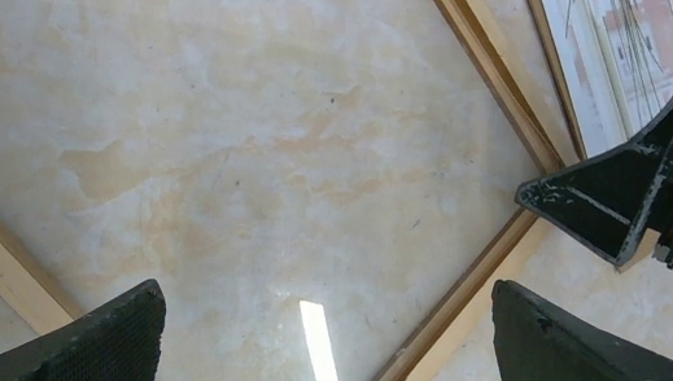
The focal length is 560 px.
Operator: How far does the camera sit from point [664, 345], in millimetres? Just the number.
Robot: 471
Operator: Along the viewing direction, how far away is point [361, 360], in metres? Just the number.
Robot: 0.333
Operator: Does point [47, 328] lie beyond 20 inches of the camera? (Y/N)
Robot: N
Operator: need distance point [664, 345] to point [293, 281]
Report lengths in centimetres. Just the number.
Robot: 35.0
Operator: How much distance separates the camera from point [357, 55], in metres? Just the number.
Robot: 0.356
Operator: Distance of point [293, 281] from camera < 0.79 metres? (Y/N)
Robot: Y
